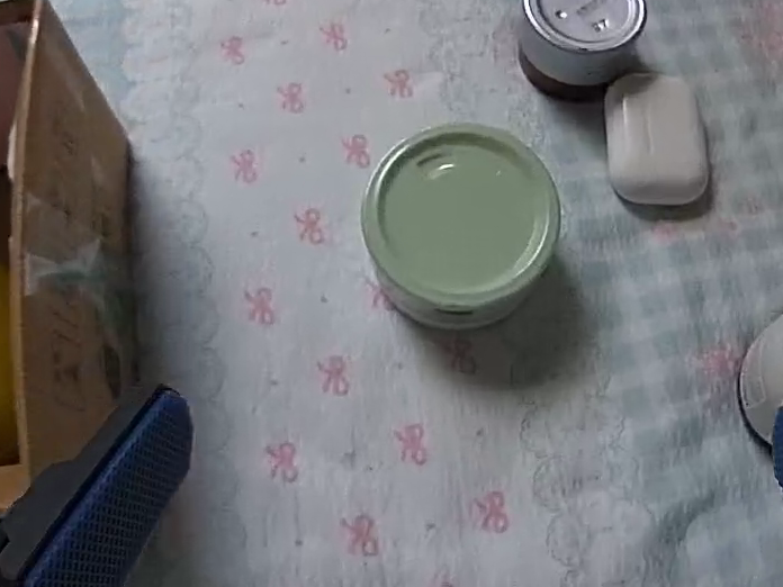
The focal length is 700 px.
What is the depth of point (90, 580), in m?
0.073
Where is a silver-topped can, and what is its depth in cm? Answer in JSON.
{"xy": [583, 26], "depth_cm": 27.8}
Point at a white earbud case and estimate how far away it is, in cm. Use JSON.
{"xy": [658, 151], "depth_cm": 28.0}
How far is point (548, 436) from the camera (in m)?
0.243
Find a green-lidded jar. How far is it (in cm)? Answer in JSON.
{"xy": [461, 222], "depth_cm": 23.7}
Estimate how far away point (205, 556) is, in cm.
20.9
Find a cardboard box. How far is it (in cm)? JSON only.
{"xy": [69, 226], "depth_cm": 19.5}
